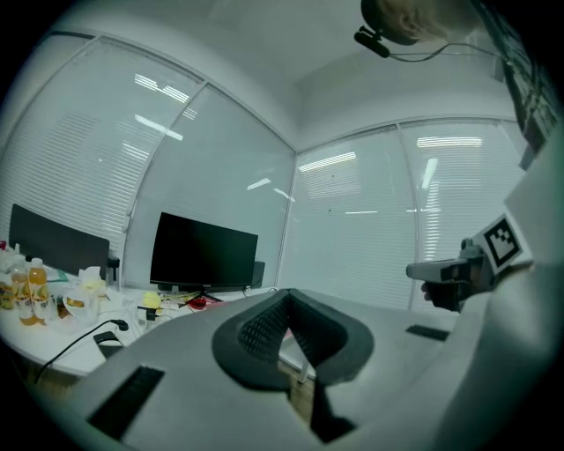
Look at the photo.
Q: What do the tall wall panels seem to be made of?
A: They seem to be made of glass, with blinds visible on them.
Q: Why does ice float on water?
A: Ice floats because it is less dense than liquid water.
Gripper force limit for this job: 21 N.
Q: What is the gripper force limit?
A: The gripper force limit is 21 N.
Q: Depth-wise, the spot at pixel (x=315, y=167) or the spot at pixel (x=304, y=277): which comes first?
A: Looking at the spot at pixel (x=315, y=167) and the spot at pixel (x=304, y=277), what sits nearer the lens is the spot at pixel (x=304, y=277).
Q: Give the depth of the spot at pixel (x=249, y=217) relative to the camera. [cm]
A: The spot at pixel (x=249, y=217) has a depth from the camera of 110.2 cm.
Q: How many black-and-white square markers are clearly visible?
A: Just one
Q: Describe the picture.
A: A fisheye view of an office shows a dark gripper in front, a cluttered white desk with dark screens on the left, glass walls behind, and a robotic device with a black-and-white marker on the right.
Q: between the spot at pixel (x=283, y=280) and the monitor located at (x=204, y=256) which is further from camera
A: When the spot at pixel (x=283, y=280) and the monitor located at (x=204, y=256) are compared by camera distance, the farther is the spot at pixel (x=283, y=280).
